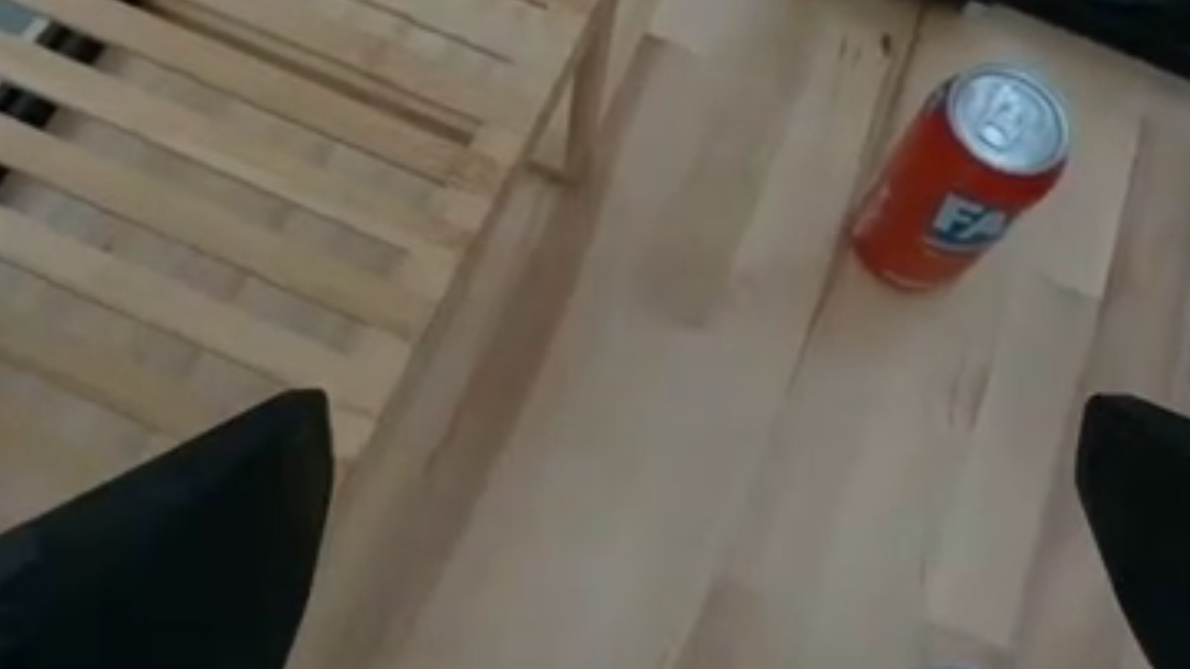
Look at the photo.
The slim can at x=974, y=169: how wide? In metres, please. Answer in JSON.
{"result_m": 0.059}

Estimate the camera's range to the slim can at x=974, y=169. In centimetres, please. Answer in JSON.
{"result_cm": 44.4}

